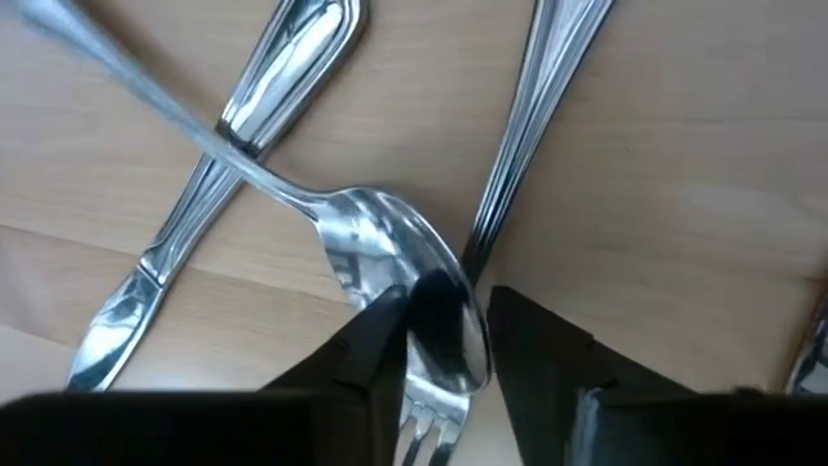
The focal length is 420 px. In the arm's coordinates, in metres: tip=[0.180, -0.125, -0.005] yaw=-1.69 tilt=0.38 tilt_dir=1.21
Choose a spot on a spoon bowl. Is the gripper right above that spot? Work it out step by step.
Spoon bowl: pixel (393, 271)
Spot straight below the gripper: (454, 304)
Offset right in the picture ≈ -0.011 m
Offset up in the picture ≈ 0.012 m
Picture right, in the arm's axes = (cos(yaw), sin(yaw)) = (cos(-1.69), sin(-1.69)) = (-0.119, -0.993)
Picture up, in the arm's axes = (-sin(yaw), cos(yaw)) = (0.993, -0.119)
Move = offset right * picture right + offset up * picture up = -0.011 * (-0.119, -0.993) + 0.012 * (0.993, -0.119) = (0.013, 0.009) m
Target = tip + move = (0.180, -0.125) + (0.013, 0.009) = (0.193, -0.116) m
Length of the move = sqrt(0.013^2 + 0.009^2) = 0.016 m
Lined up (within 0.02 m)? 0.016 < 0.02, so yes
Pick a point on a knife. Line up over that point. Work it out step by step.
Knife: pixel (233, 181)
Spot straight below the gripper: (454, 304)
Offset right in the picture ≈ -0.063 m
Offset up in the picture ≈ 0.029 m
Picture right, in the arm's axes = (cos(yaw), sin(yaw)) = (cos(-1.69), sin(-1.69)) = (-0.119, -0.993)
Picture up, in the arm's axes = (-sin(yaw), cos(yaw)) = (0.993, -0.119)
Move = offset right * picture right + offset up * picture up = -0.063 * (-0.119, -0.993) + 0.029 * (0.993, -0.119) = (0.036, 0.059) m
Target = tip + move = (0.180, -0.125) + (0.036, 0.059) = (0.216, -0.066) m
Length of the move = sqrt(0.036^2 + 0.059^2) = 0.069 m
Already lined up (within 0.02 m)? 0.069 >= 0.02, so no
